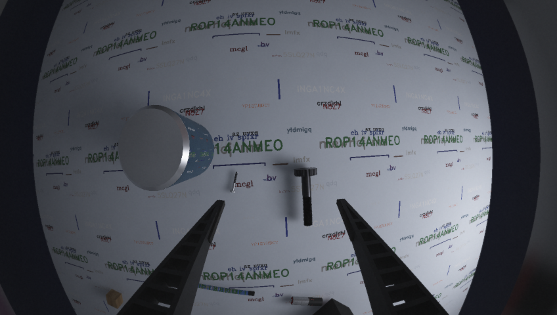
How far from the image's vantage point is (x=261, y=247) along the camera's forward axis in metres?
0.272

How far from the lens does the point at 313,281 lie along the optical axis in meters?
0.282

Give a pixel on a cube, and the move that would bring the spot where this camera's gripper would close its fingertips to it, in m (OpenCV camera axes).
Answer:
(114, 298), offset (-0.290, 0.214, 0.066)

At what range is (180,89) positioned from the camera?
256mm

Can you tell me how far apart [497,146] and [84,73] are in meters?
2.569

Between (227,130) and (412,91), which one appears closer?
(227,130)

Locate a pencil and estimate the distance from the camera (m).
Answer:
(226, 290), 0.261 m

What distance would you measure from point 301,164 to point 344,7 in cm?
27.5

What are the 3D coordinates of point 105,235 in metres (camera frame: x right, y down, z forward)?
(-0.286, 0.129, 0.245)

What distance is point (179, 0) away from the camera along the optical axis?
249 mm

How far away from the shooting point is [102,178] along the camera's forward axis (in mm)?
244

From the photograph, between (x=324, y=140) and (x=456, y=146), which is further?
(x=456, y=146)

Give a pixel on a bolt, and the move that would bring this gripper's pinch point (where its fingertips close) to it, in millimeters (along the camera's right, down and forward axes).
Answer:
(306, 191), offset (33, 8, 97)

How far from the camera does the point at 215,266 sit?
0.872 feet

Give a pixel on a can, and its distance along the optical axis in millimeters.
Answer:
[163, 148], 151 millimeters

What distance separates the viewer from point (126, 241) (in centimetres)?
25.0

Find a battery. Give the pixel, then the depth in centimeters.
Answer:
(306, 301), 26.8 centimeters

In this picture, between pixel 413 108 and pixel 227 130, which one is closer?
pixel 227 130

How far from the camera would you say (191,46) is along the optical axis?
0.837 feet

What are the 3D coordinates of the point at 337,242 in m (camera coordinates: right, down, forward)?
(0.087, 0.126, 0.284)

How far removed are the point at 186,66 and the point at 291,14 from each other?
0.574 ft

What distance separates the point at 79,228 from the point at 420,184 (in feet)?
2.002
